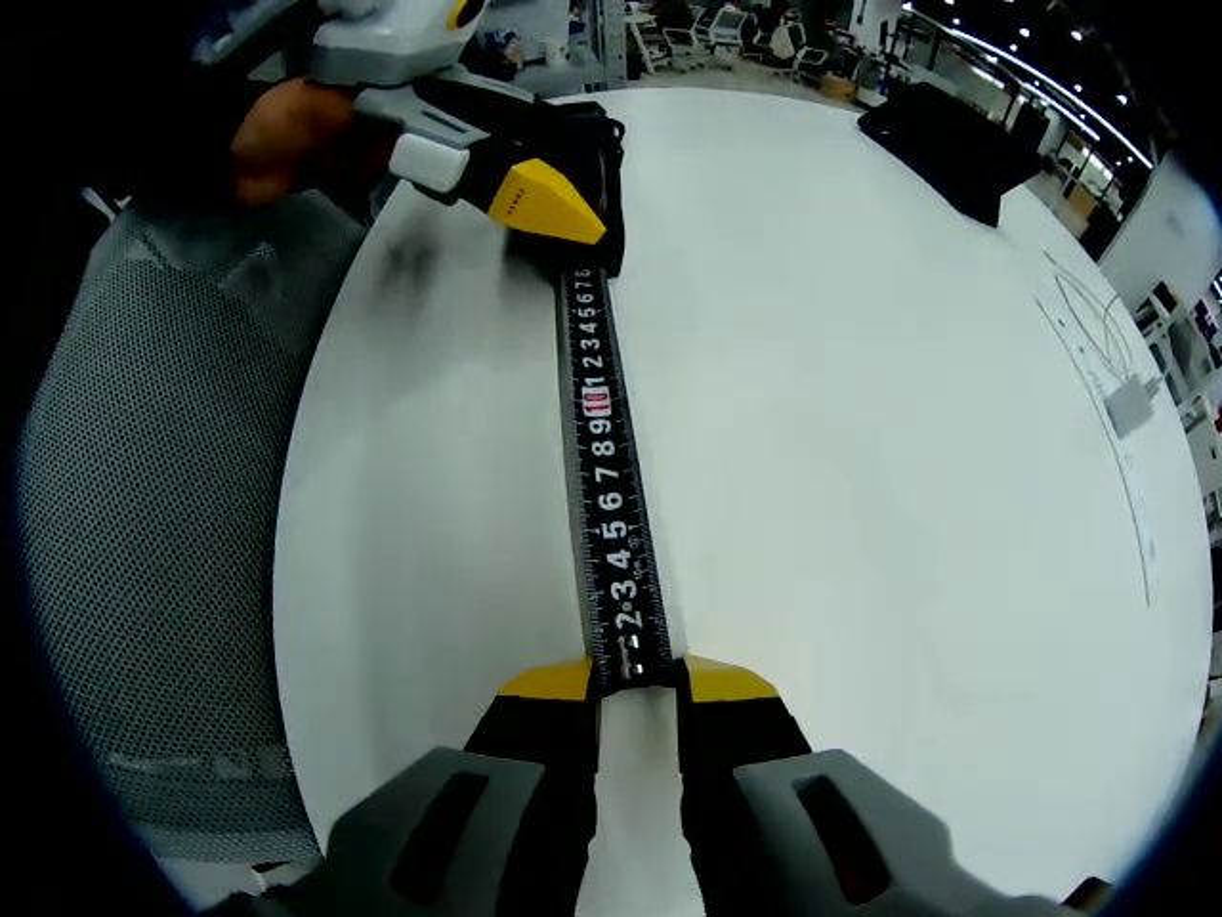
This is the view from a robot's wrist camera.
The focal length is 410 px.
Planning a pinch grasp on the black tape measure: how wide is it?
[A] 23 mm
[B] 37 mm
A

